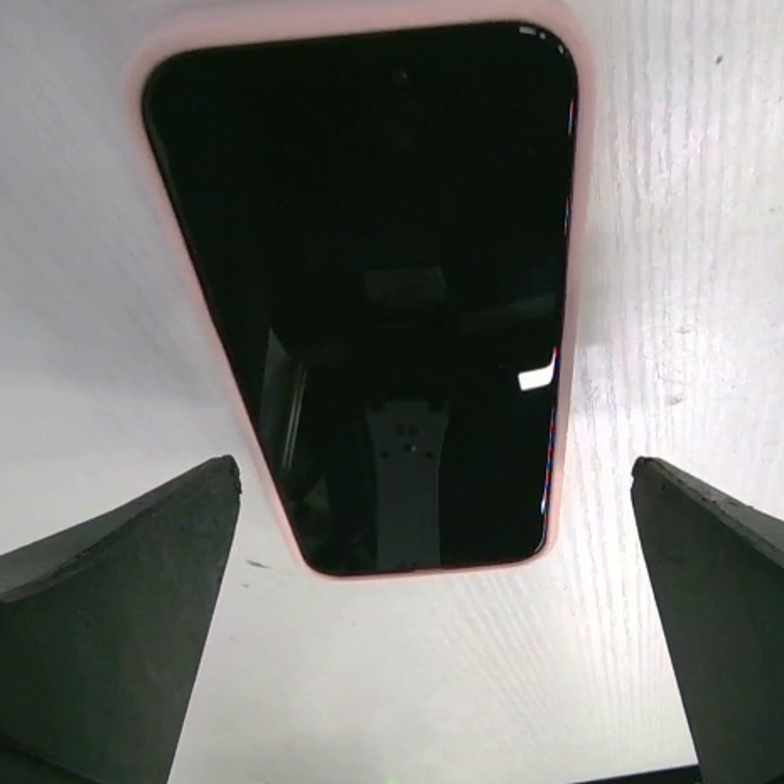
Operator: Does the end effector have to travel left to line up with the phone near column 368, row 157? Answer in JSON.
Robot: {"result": true}
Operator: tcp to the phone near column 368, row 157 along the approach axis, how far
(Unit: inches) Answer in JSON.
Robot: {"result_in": 0.8}
